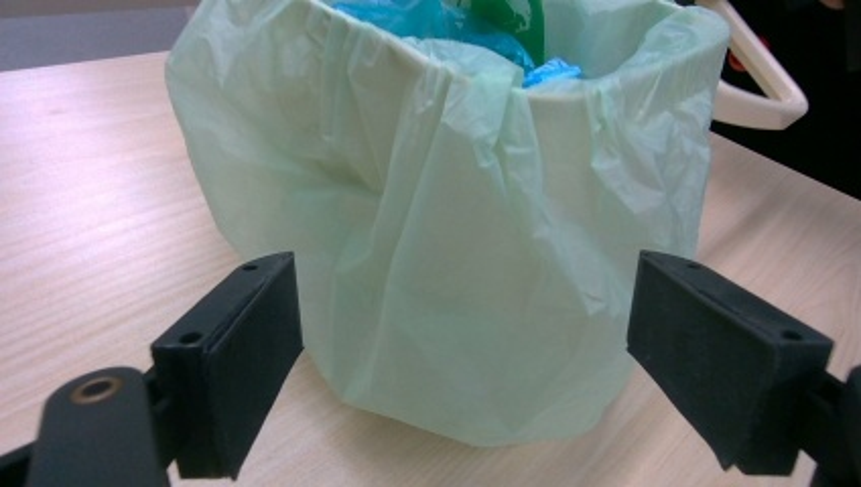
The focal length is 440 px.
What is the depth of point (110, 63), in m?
0.385
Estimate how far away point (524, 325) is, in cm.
12.0
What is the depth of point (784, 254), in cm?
32.0
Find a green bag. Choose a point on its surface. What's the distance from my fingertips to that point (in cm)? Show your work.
Where the fingertips would meet: at (468, 273), depth ≈ 11.4 cm
Green bag: at (464, 195), depth ≈ 10.7 cm
Forward = object depth - fingertip depth = 10.7 - 11.4 = -0.7 cm
Right of the fingertips ≈ -0.1 cm
Down from the fingertips ≈ -1.9 cm
Straight-line distance = sqrt(forward^2 + right^2 + down^2) = sqrt((-0.7)^2 + (-0.1)^2 + (-1.9)^2) = 2.0 cm
